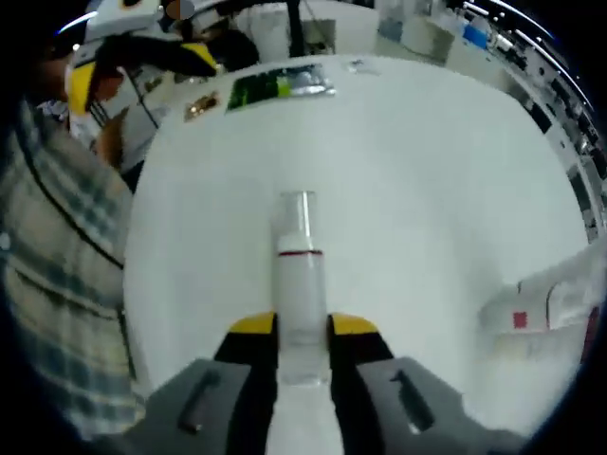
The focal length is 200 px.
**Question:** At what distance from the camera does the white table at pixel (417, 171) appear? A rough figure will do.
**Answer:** 17 cm

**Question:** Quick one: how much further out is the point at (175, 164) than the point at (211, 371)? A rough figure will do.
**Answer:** 15 cm

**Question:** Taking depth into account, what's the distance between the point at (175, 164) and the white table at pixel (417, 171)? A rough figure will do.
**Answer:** 27 cm

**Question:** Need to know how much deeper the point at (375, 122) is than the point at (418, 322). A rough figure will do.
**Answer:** 8 cm

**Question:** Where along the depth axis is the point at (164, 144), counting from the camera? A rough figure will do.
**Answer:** 22 cm

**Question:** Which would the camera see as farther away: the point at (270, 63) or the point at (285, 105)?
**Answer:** The point at (270, 63)

